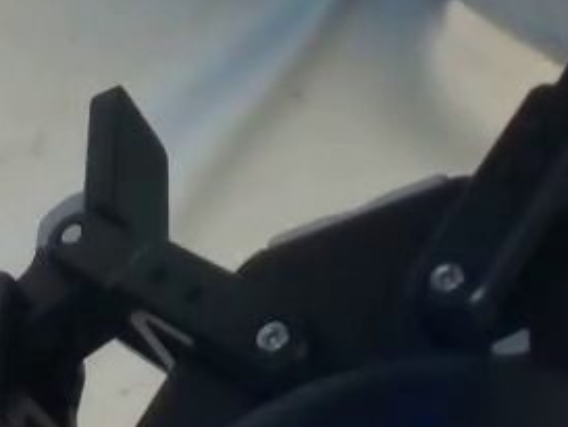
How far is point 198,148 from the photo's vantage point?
557mm

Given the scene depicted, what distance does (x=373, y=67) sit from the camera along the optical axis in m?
0.571

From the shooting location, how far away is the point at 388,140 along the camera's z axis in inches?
23.43

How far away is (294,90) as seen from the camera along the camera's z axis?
56.2 cm

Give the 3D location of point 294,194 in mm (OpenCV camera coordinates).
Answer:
(5, -9, 592)

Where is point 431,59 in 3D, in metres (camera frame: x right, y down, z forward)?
(0.066, -0.070, 0.580)

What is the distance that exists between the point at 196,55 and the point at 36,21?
7.1cm

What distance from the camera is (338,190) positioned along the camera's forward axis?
1.967 ft

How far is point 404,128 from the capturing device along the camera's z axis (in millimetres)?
595

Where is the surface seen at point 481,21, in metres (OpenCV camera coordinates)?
(0.088, -0.086, 0.580)

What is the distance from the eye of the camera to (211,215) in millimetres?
577

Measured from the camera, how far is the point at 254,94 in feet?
1.816

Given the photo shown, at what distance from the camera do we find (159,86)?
0.538 meters
